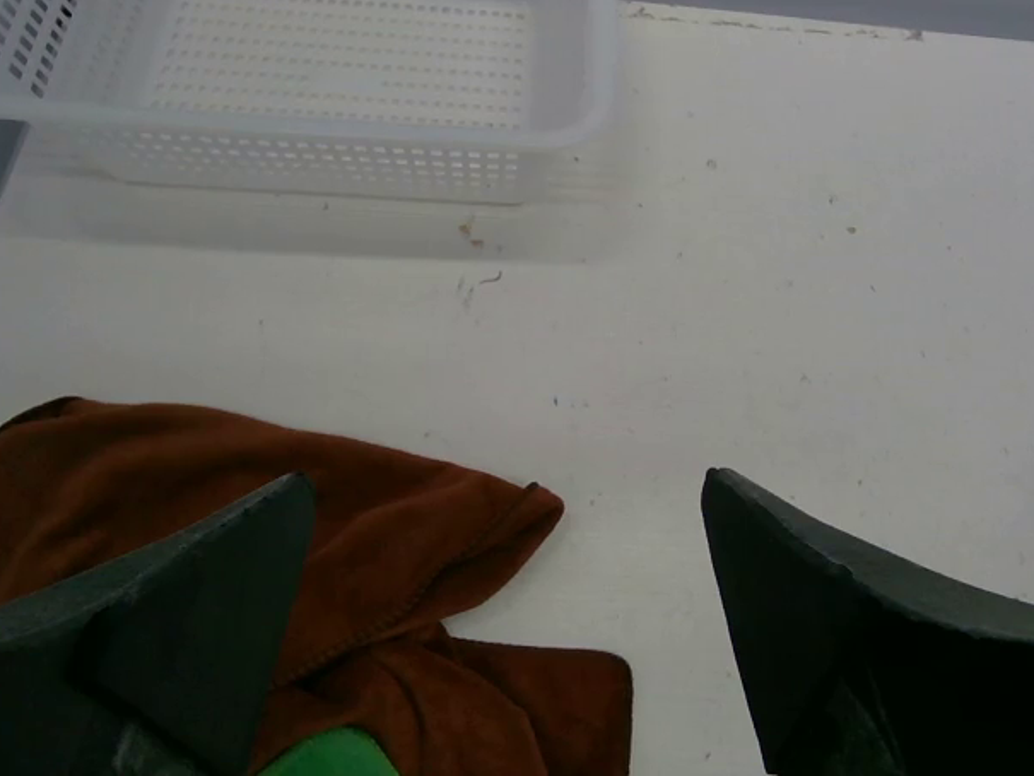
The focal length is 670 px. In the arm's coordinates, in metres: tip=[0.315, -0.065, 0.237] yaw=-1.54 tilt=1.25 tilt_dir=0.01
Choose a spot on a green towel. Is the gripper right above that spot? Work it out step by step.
Green towel: pixel (342, 751)
Where the gripper would land: (496, 580)
Gap right in the picture ≈ -0.067 m
Gap up in the picture ≈ -0.075 m
Picture right, in the arm's axes = (cos(yaw), sin(yaw)) = (cos(-1.54), sin(-1.54)) = (0.031, -1.000)
Picture up, in the arm's axes = (-sin(yaw), cos(yaw)) = (1.000, 0.031)
Move = gap right × picture right + gap up × picture up = -0.067 × (0.031, -1.000) + (-0.075) × (1.000, 0.031) = (-0.077, 0.065) m
New position = tip + move = (0.315, -0.065) + (-0.077, 0.065) = (0.238, 0.000) m
Distance to move = √((-0.077)² + 0.065²) = 0.101 m
Lined up (within 0.02 m)? 0.101 ≥ 0.02, so no
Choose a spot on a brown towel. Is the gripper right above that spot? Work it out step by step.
Brown towel: pixel (93, 481)
Where the gripper would land: (496, 580)
Gap right in the picture ≈ -0.210 m
Gap up in the picture ≈ 0.046 m
Picture right, in the arm's axes = (cos(yaw), sin(yaw)) = (cos(-1.54), sin(-1.54)) = (0.031, -1.000)
Picture up, in the arm's axes = (-sin(yaw), cos(yaw)) = (1.000, 0.031)
Move = gap right × picture right + gap up × picture up = -0.210 × (0.031, -1.000) + 0.046 × (1.000, 0.031) = (0.039, 0.211) m
New position = tip + move = (0.315, -0.065) + (0.039, 0.211) = (0.354, 0.146) m
Distance to move = √(0.039² + 0.211²) = 0.215 m
Lined up (within 0.02 m)? 0.215 ≥ 0.02, so no
